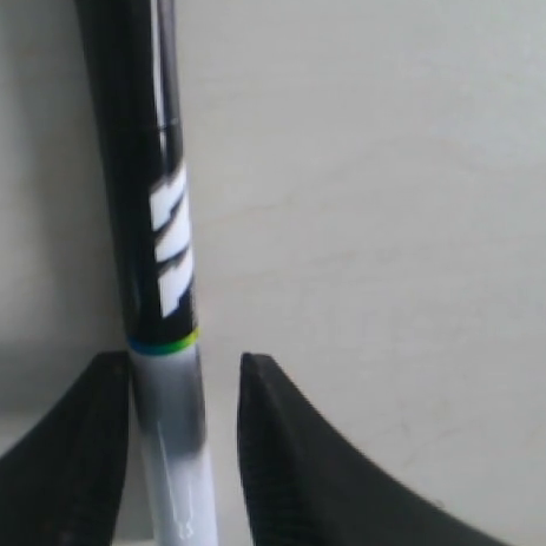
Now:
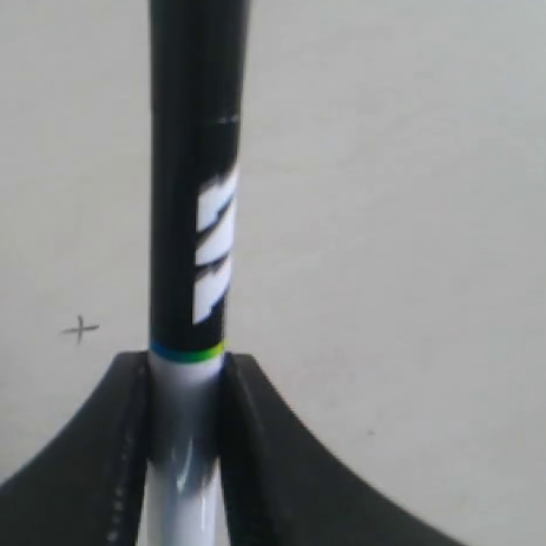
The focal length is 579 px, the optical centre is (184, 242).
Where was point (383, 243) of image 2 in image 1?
[545, 285]
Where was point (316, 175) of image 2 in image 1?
[507, 177]
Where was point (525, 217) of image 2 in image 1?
out of view
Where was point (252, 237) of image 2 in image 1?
[396, 236]
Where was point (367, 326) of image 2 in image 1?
[482, 378]
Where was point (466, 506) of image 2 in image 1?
out of view
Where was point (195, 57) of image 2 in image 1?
moved
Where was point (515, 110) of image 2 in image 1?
out of view
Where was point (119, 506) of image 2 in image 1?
on the gripper
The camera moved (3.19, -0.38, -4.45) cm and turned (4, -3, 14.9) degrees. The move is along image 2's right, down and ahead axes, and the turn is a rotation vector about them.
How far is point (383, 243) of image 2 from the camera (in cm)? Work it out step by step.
Same point in image 1: (545, 285)
Lens distortion: small
Corrected for the turn = (545, 285) rotated by (-4, 3, -14.9) degrees = (593, 225)
Disparity in x = 593 - 383 = 210 px
Pixels from centre = 593 - 184 = 409 px
Depth = (focal length * move right - pixels from centre * move ahead) / disparity = (579 * 3.19 - 409 * (-4.45)) / 210 = (1847.01 - (-1820.05)) / 210 = 3667.06 / 210 = 17.5 cm
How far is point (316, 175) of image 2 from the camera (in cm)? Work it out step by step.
Same point in image 1: (507, 177)
Lens distortion: small
Corrected for the turn = (507, 177) rotated by (-4, 3, -14.9) degrees = (521, 130)
Disparity in x = 521 - 316 = 205 px
Pixels from centre = 521 - 184 = 337 px
Depth = (focal length * move right - pixels from centre * move ahead) / disparity = (579 * 3.19 - 337 * (-4.45)) / 205 = (1847.01 - (-1499.65)) / 205 = 3346.66 / 205 = 16.3 cm
